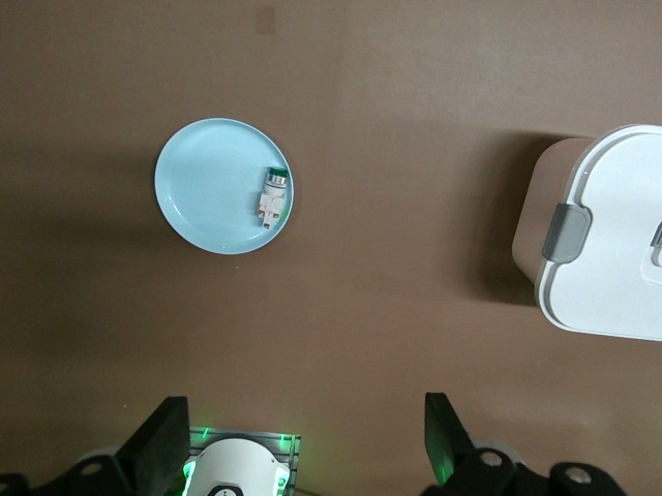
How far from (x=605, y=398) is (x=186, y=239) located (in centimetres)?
75.2

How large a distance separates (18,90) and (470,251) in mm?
640

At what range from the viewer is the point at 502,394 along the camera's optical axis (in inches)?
27.16

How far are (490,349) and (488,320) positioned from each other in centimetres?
5.6

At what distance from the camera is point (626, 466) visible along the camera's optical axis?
2.488ft

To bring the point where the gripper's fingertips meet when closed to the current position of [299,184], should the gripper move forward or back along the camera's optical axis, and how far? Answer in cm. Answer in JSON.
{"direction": "forward", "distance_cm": 39.0}

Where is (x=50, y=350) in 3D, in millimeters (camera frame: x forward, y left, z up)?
(630, 451, -156)

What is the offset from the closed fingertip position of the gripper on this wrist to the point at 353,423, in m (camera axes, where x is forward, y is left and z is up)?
(0.537, -0.043, -0.238)

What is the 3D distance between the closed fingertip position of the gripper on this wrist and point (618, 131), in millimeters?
421

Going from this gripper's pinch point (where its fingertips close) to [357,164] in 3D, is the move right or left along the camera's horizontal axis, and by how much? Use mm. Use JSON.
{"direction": "right", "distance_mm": 42}

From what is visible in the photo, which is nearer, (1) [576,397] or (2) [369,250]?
(2) [369,250]

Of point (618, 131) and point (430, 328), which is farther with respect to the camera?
point (430, 328)

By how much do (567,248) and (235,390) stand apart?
0.535m

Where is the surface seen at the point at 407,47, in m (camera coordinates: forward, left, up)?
(0.498, -0.091, 0.257)

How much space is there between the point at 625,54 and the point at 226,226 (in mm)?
572

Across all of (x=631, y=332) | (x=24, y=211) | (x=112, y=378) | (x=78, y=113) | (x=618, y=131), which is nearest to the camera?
(x=618, y=131)

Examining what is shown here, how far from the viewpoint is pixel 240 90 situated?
510 millimetres

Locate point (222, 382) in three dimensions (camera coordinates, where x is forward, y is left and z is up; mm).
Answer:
(663, 185, -216)

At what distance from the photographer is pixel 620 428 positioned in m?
0.725

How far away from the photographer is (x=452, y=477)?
0.096 m

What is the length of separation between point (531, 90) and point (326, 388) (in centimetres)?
53.9

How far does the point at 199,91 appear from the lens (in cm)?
50.8

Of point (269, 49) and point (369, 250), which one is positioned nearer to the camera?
point (269, 49)

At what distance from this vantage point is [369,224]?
1.893 ft

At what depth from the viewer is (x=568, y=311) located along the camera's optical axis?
46.1 centimetres

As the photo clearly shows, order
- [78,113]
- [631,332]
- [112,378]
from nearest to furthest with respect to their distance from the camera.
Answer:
1. [631,332]
2. [78,113]
3. [112,378]

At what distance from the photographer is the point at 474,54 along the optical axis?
504 mm
